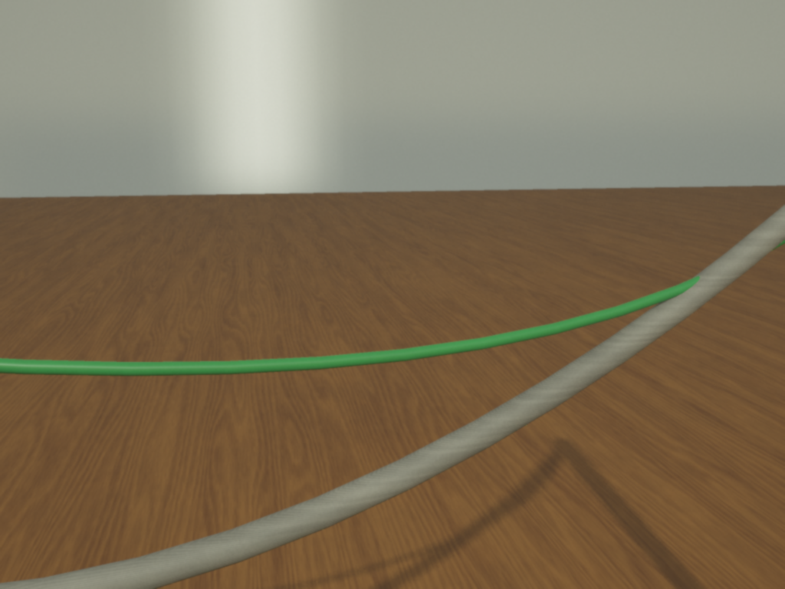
Compute the depth of the spot at pixel [517, 481] in camera coordinates. Report lengths in mm. Digits only.
=> 728
Check which of the spot at pixel [728, 287] and the spot at pixel [570, 369] is farther from the camera.
=> spot at pixel [728, 287]
The spot at pixel [233, 538] or the spot at pixel [606, 314], which one's closer?
=> spot at pixel [233, 538]
The spot at pixel [181, 355] or the spot at pixel [236, 559]: which one is farther away from the camera?
=> spot at pixel [181, 355]
I'm wondering how far the spot at pixel [517, 481] is from the spot at pixel [570, 369]. Report lengths in mm. Digits only.
=> 485
